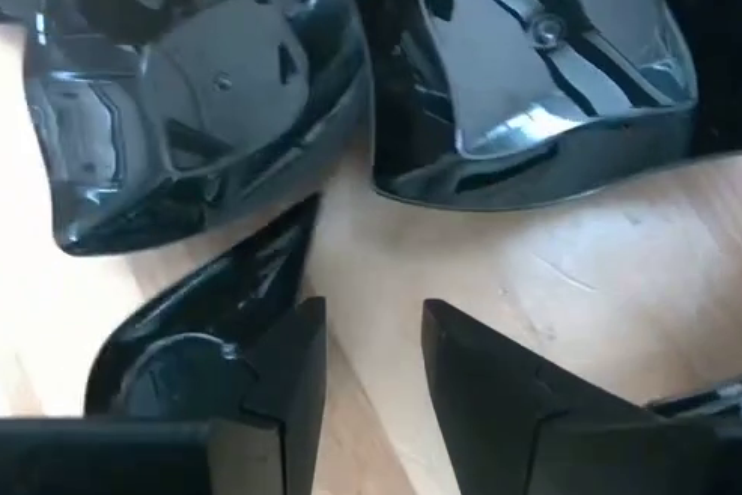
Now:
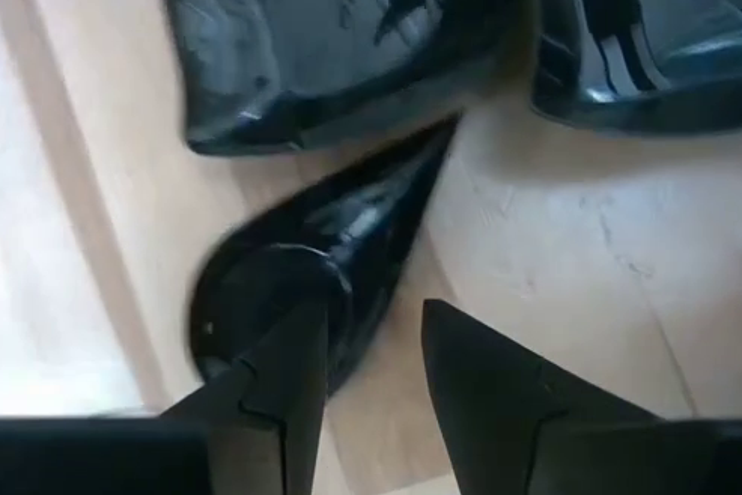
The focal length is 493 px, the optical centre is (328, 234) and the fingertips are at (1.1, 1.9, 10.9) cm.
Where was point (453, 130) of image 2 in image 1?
[317, 209]
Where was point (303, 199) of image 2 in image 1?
[194, 280]
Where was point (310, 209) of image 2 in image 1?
[202, 291]
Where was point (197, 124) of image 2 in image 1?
[70, 222]
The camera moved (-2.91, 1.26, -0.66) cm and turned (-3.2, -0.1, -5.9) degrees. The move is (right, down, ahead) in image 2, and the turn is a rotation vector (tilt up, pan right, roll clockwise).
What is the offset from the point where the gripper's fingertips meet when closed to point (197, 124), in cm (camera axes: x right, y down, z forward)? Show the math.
In image 1: (70, 222)
Lens distortion: small
Corrected for the turn = (70, 222) rotated by (3.2, 0.1, 5.9) degrees = (74, 168)
Parallax in x = 74 - 197 = -123 px
Pixels from centre = 74 - 328 = -254 px
Depth = (focal length * move right - pixels from centre * move ahead) / parallax = (493 * (-2.91) - (-254) * (-0.66)) / (-123) = (-1434.63 - 167.64) / (-123) = -1602.27 / (-123) = 13.0 cm
Right of the camera = (x - centre x) * depth / focal length = (197 - 328) * 13.0 / 493 = -3.5 cm
Down from the camera = (y - centre y) * depth / focal length = (124 - 234) * 13.0 / 493 = -2.9 cm
Offset = (right, down, depth) - fingertips = (-3.5, -2.9, 13.0) - (1.1, 1.9, 10.9) = (-4.6, -4.8, 2.1) cm
Is that point where the fingertips would close? no
